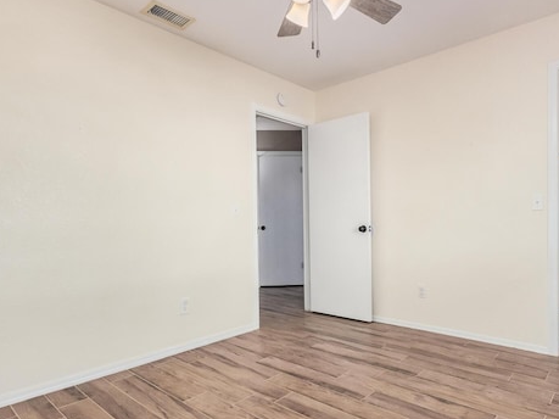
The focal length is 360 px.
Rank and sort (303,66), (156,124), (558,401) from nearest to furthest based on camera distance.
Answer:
1. (558,401)
2. (156,124)
3. (303,66)

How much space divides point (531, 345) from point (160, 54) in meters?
3.65

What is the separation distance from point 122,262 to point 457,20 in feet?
9.94

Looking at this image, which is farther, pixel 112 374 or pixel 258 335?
pixel 258 335

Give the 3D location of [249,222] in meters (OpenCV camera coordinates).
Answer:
(-0.27, 0.12, 3.48)

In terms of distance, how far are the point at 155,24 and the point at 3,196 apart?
1598 mm

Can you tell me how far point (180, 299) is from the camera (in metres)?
3.00

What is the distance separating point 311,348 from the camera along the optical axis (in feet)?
9.44

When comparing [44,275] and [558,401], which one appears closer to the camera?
[558,401]

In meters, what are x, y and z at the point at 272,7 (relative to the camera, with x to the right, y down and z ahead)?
(-0.04, -1.41, 2.57)

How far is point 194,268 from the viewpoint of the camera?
10.1 ft

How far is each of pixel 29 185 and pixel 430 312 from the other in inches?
125

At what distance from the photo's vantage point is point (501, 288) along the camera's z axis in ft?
8.89

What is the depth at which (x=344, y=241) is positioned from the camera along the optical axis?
3.75 m

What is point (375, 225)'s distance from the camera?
3617 millimetres

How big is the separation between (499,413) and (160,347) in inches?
92.3

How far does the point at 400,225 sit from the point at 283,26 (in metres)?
2.12

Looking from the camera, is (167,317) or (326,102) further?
(326,102)

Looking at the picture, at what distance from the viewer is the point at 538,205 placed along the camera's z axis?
8.21 ft

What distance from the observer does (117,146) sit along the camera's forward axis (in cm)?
270

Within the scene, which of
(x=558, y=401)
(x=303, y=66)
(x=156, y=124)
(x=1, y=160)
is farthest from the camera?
(x=303, y=66)

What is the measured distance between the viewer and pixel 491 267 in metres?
2.77

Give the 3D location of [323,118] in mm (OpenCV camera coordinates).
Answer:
(526, -1048, 4148)
